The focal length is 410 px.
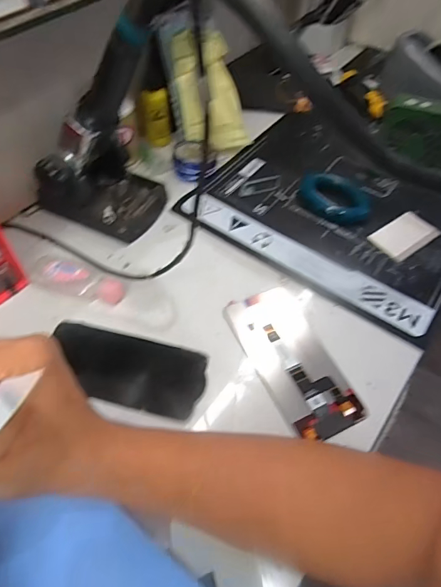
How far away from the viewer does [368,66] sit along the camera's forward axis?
2.512 feet

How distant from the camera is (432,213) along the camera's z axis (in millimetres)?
519

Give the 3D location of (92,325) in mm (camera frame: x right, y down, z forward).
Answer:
(-133, 33, 428)

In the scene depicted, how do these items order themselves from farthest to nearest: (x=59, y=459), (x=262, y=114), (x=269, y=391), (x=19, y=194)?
(x=262, y=114) → (x=19, y=194) → (x=269, y=391) → (x=59, y=459)

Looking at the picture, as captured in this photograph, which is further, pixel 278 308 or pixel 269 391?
pixel 278 308

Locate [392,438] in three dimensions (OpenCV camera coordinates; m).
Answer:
(0.470, 0.398, 1.127)

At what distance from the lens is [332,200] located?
52.1cm

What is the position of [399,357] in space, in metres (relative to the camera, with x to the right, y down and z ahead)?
(0.177, 0.063, 0.406)

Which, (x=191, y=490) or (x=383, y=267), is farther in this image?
(x=383, y=267)

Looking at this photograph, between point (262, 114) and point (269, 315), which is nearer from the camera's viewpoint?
point (269, 315)

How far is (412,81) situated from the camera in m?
0.634

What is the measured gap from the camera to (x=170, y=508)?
0.805 feet

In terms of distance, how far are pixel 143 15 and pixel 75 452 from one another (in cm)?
31.9

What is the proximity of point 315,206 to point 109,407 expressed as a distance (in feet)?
1.130

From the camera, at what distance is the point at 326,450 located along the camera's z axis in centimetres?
28.1

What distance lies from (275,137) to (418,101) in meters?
0.194

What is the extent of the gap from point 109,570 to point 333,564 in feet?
0.537

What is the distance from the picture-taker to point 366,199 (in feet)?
1.692

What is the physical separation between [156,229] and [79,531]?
12.87 inches

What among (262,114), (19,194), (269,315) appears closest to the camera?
(269,315)

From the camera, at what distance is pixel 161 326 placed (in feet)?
1.420

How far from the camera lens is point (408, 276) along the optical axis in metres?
0.467

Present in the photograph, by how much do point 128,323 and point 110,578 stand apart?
22.2cm
